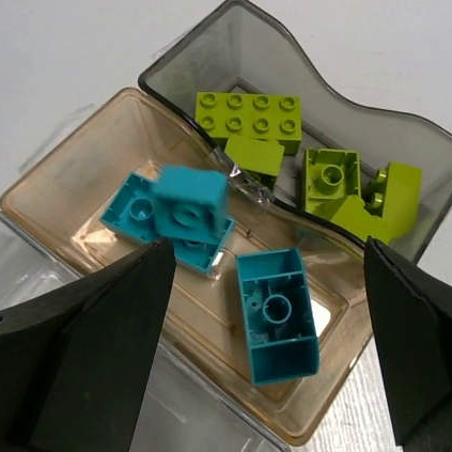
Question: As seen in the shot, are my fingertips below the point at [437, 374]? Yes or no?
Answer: no

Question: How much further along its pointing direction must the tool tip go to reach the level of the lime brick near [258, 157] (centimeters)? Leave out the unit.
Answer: 8.1

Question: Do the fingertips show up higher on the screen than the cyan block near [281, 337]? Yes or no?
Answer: yes

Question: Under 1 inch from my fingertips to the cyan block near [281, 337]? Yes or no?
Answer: no

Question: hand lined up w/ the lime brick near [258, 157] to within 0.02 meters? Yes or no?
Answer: no

